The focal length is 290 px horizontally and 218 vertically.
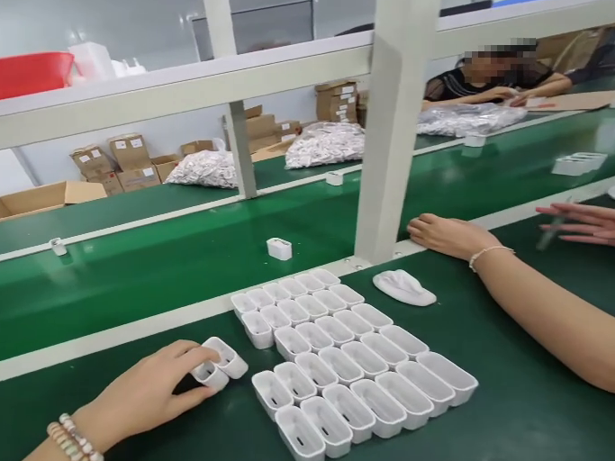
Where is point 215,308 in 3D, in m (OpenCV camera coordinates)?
(-0.141, 0.171, 0.476)

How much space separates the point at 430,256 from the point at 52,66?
2.219 feet

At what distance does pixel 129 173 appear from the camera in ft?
8.747

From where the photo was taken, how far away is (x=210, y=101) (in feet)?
1.040

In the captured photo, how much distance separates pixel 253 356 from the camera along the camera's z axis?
16.46 inches

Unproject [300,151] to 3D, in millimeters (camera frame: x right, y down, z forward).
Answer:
(-21, -400, 1174)

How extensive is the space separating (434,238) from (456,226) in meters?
0.040

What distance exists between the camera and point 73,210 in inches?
34.39

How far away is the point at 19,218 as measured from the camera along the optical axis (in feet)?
2.611

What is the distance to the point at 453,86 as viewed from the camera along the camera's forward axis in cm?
195.3

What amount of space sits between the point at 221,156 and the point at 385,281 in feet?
2.366

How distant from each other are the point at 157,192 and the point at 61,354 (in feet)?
2.699

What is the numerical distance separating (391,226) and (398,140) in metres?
0.185

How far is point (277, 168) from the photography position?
1158 millimetres

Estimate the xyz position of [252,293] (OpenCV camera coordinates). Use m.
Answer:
(-0.082, 0.132, 0.476)

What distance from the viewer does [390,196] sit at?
509 mm

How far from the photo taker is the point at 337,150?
1165 millimetres

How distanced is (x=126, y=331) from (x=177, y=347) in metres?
0.156
